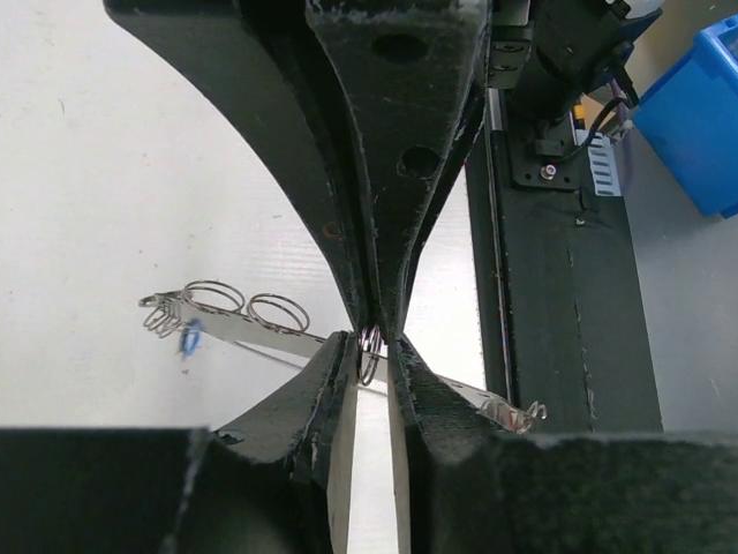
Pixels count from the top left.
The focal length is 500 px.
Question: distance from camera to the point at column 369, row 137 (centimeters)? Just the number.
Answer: 9

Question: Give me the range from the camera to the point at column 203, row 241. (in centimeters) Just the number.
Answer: 40

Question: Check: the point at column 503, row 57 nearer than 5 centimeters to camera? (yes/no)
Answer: no

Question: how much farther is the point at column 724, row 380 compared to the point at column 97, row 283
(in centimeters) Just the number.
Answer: 6

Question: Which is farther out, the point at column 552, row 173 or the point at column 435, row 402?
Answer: point at column 552, row 173

